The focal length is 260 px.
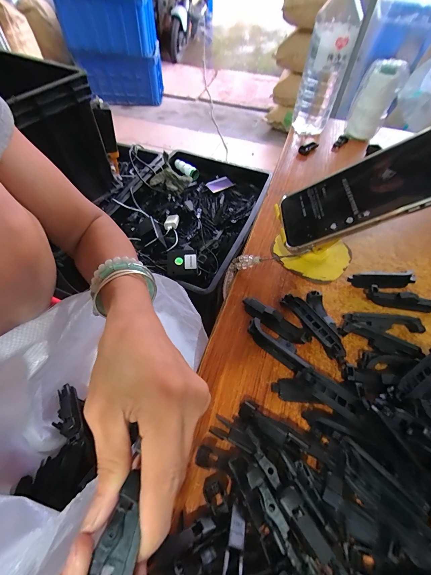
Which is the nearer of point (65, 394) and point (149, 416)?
point (149, 416)

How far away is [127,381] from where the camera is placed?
140 millimetres

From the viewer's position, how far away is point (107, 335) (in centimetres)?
16.7

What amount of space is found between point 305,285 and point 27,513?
0.37m

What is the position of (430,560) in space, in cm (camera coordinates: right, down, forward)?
(13.0, 16.5, 15.8)

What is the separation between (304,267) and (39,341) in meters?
0.30

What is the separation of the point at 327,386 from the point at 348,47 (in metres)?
0.52

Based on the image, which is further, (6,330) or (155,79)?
(155,79)

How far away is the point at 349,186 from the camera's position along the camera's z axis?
10.30 inches

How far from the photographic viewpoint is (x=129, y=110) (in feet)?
6.48

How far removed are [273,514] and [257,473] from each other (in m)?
0.02

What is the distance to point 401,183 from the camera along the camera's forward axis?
239 mm

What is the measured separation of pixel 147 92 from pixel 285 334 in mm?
2359

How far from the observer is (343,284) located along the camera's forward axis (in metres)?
0.31

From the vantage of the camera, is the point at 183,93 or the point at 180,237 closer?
the point at 180,237

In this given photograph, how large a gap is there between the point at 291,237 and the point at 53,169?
0.808 ft

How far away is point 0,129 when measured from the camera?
7.34 inches

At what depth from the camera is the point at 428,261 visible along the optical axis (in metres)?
0.34

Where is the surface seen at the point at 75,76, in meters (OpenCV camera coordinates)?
(-0.327, -0.492, 0.610)

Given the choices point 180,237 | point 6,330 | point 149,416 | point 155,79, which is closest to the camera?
point 149,416

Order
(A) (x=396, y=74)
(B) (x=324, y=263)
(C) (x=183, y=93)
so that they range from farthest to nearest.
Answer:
(C) (x=183, y=93)
(A) (x=396, y=74)
(B) (x=324, y=263)

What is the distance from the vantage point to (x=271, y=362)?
0.25 m

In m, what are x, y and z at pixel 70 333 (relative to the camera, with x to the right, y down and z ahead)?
(-0.170, 0.053, 0.305)
